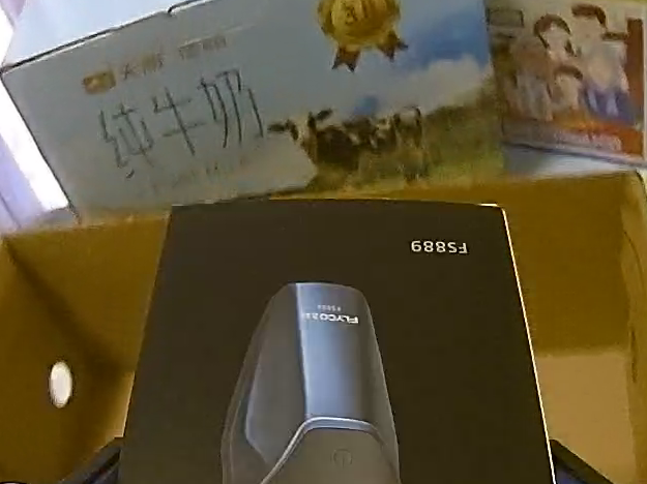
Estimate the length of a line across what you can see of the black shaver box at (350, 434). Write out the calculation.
Physical size ~ 6.6 cm
Endpoints: (127, 424), (547, 443)
Apparent size = sqrt((547 - 127)**2 + (443 - 424)**2) = 420 px
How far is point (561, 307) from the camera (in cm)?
38.3
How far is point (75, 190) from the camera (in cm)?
44.4
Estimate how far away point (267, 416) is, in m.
0.116
